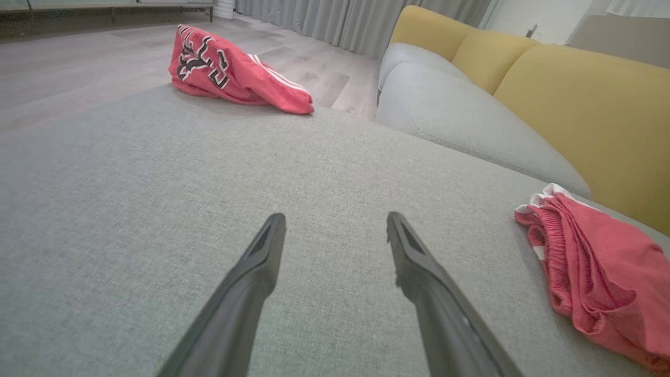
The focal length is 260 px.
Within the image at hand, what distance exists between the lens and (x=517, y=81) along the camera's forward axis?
50.95 inches

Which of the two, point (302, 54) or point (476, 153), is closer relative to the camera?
point (476, 153)

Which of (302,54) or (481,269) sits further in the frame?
(302,54)

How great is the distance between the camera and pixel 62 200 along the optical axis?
0.585 feet

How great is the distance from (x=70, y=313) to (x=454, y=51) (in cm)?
306.4

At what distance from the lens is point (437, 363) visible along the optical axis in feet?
0.205

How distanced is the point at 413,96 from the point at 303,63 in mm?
1677

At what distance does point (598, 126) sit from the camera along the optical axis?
755 millimetres

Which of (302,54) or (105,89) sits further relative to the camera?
(302,54)

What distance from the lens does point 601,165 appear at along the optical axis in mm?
704

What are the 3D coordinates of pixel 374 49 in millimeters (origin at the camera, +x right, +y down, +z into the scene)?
(525, -2018, 3395)

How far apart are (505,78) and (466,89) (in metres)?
0.539

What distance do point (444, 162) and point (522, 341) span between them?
253 mm

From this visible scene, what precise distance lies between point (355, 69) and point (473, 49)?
1074 millimetres

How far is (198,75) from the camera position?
325 millimetres

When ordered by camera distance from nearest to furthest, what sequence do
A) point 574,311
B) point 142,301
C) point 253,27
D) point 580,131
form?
point 142,301 → point 574,311 → point 580,131 → point 253,27

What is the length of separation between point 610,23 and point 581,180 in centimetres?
122.2

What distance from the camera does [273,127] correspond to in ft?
1.066

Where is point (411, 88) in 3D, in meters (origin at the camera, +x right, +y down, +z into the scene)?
(0.284, -0.415, 0.944)

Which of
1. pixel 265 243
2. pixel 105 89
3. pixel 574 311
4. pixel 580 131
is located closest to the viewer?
pixel 265 243

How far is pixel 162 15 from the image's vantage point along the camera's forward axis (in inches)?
86.00

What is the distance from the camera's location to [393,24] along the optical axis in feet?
10.493

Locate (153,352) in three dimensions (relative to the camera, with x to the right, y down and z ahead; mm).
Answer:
(-100, 84, 135)
